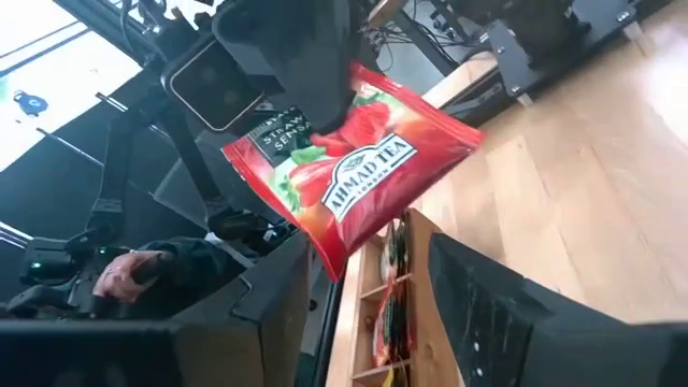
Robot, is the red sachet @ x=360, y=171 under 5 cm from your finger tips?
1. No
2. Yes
2.
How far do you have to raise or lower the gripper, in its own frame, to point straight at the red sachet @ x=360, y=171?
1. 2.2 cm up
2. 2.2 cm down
1.
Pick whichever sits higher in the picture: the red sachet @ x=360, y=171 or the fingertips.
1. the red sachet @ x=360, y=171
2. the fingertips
1.
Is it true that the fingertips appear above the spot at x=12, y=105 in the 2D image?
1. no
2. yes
1.
